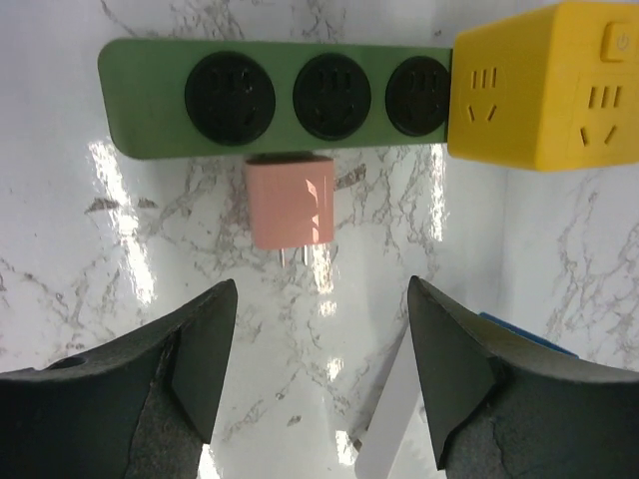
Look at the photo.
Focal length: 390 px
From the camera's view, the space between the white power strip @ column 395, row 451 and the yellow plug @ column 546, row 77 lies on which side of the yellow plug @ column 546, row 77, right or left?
left
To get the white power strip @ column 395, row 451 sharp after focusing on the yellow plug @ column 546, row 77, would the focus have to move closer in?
no
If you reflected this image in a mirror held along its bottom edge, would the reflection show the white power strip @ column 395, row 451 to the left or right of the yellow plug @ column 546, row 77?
left
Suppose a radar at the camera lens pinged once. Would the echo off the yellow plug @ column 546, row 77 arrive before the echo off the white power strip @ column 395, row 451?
yes
